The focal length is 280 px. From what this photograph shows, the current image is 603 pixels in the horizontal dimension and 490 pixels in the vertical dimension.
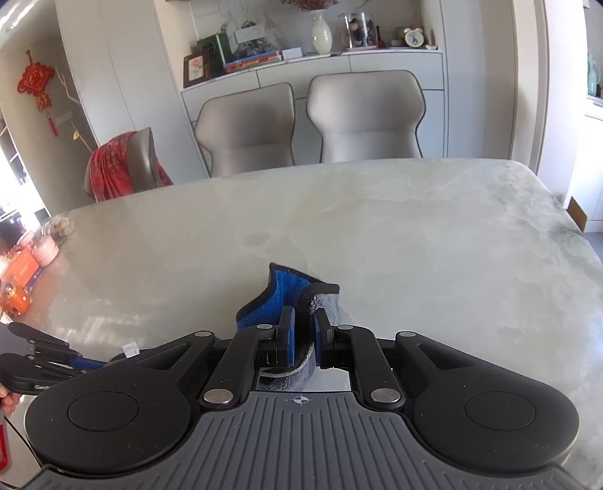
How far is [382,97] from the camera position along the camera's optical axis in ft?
3.01

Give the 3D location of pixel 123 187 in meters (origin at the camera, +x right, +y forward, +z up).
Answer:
(-0.797, 1.012, 0.275)

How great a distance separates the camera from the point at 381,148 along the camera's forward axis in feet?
3.35

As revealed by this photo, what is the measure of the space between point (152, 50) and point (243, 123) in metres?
0.70

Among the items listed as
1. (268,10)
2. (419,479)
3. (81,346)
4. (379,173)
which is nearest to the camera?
(419,479)

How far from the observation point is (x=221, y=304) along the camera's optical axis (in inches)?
13.20

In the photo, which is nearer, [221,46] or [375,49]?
[375,49]

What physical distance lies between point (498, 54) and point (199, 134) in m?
1.37

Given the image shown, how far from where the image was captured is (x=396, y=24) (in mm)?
1027

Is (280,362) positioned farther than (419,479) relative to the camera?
Yes

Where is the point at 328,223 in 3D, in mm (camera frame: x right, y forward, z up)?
(33, 423, 41)

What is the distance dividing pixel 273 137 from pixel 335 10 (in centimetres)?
78.1

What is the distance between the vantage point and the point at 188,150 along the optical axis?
1.35m

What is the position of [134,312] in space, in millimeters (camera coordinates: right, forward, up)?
(-251, 349, -90)

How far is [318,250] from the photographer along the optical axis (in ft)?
1.25

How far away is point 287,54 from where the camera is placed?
3.720 ft

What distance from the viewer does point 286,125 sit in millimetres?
1002

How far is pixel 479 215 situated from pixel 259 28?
149.6 cm

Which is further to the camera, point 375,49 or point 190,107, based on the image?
point 190,107

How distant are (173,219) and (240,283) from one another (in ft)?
0.90

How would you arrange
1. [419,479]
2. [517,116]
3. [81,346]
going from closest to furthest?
[419,479], [81,346], [517,116]

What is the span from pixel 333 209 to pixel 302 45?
1.27 m

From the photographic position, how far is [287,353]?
0.303ft
